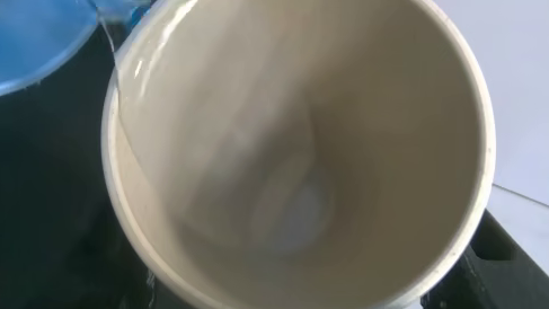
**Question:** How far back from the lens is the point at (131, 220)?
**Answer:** 64 mm

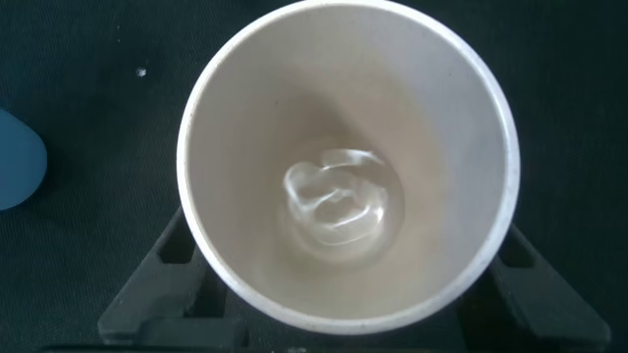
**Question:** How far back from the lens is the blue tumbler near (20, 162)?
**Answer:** 169 mm

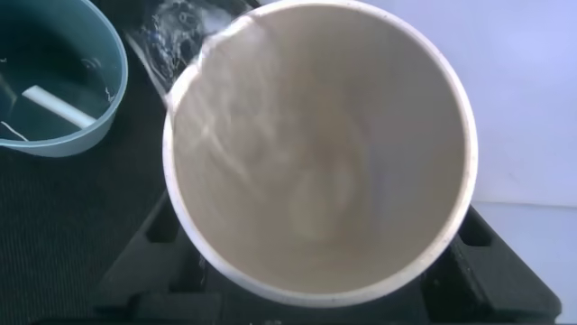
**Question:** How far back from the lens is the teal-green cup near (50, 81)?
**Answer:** 194 mm

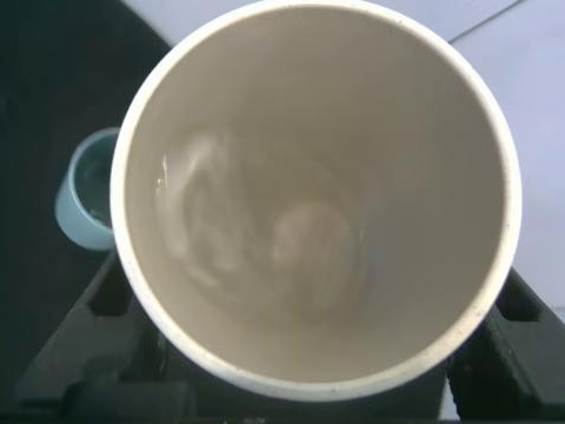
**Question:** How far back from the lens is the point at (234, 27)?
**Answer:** 81 mm

